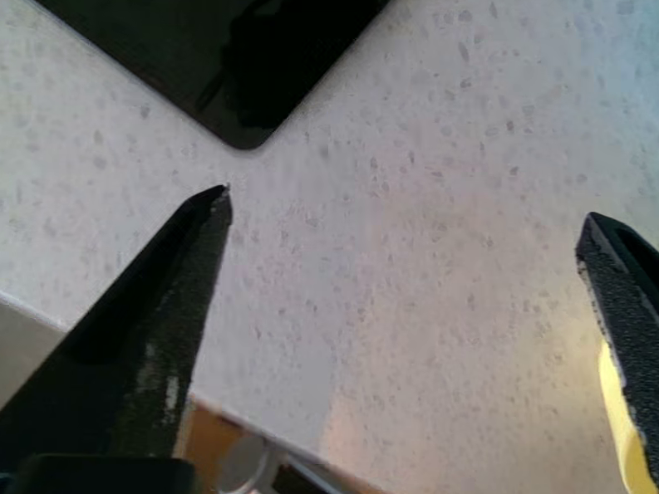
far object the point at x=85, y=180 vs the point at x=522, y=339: The point at x=522, y=339.
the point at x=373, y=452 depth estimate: 244 millimeters.
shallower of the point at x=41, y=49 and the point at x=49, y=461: The point at x=49, y=461.
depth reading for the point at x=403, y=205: 173 millimeters.
